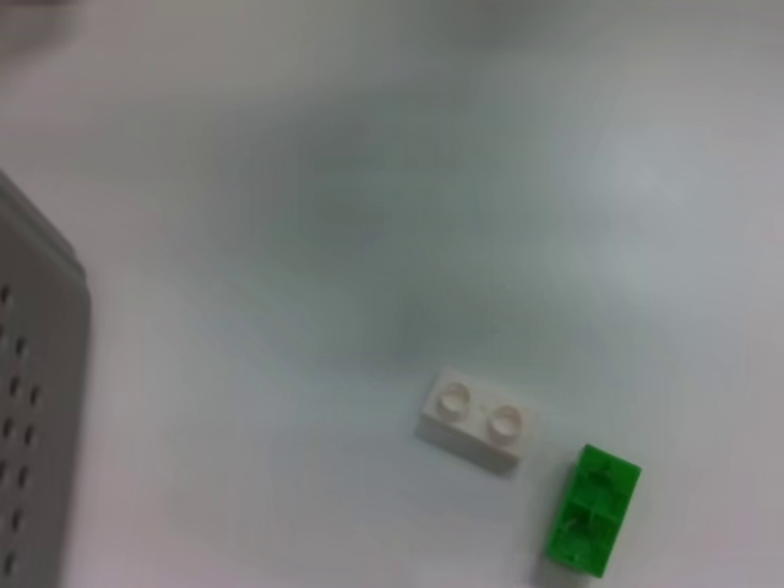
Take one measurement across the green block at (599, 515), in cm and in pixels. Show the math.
True size: about 1.6 cm
Endpoints: (562, 501), (621, 523)
Size in pixels = sqrt((621 - 562)^2 + (523 - 501)^2) = 63 px
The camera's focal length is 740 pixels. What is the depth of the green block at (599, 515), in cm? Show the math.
Distance = focal length * true size / size in pixels = 740 * 1.6 / 63 = 18.8 cm
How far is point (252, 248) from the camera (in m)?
0.25
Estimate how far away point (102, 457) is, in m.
0.23
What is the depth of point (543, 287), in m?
0.24
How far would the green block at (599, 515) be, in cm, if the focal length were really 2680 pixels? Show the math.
Distance = focal length * true size / size in pixels = 2680 * 1.6 / 63 = 68.1 cm
